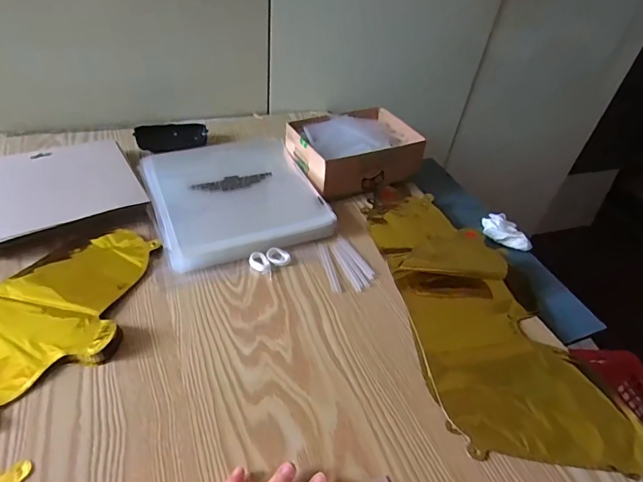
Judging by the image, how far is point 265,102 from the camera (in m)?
0.823

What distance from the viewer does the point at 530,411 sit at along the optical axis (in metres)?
0.410

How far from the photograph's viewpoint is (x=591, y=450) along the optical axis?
0.389 meters

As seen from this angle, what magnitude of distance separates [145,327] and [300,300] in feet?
0.552

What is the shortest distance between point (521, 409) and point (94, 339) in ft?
1.395

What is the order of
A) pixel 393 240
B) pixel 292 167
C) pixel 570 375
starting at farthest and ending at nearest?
pixel 292 167, pixel 393 240, pixel 570 375

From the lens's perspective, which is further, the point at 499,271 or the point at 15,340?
the point at 499,271

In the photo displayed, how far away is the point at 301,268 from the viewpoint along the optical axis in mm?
526

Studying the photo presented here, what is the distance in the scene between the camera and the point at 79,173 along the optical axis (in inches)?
23.47

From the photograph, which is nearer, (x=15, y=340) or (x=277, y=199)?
(x=15, y=340)

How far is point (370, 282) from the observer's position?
51.8cm

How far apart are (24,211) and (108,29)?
33.4 centimetres

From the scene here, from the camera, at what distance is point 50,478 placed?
33.1cm

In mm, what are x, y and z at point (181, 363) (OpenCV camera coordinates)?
(-137, 121, 415)

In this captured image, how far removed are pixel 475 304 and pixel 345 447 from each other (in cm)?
24.3

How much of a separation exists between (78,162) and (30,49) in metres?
0.216

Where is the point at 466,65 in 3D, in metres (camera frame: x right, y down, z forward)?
(0.313, -0.378, 0.909)

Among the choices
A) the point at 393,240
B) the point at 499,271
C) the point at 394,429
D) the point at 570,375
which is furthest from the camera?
the point at 393,240

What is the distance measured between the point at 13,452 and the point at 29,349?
9.6cm

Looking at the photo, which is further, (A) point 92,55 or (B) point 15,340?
(A) point 92,55

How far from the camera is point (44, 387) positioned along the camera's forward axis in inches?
15.09

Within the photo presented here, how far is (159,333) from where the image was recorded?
43.8 cm

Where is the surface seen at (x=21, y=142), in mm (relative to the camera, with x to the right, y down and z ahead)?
(-474, -155, 666)
